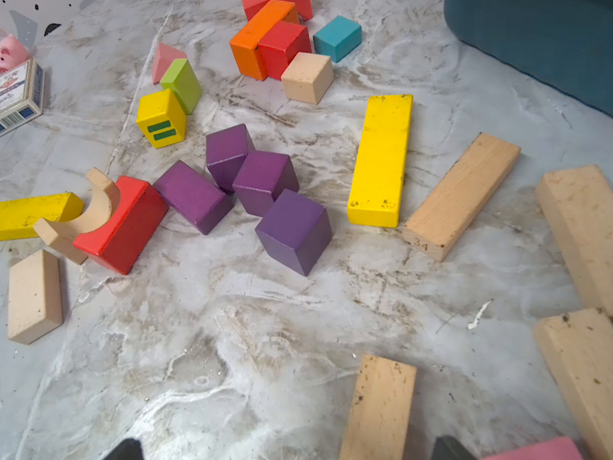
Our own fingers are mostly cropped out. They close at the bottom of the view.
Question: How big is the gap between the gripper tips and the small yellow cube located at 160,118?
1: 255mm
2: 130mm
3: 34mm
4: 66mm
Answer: 1

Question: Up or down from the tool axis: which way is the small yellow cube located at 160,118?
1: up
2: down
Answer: 1

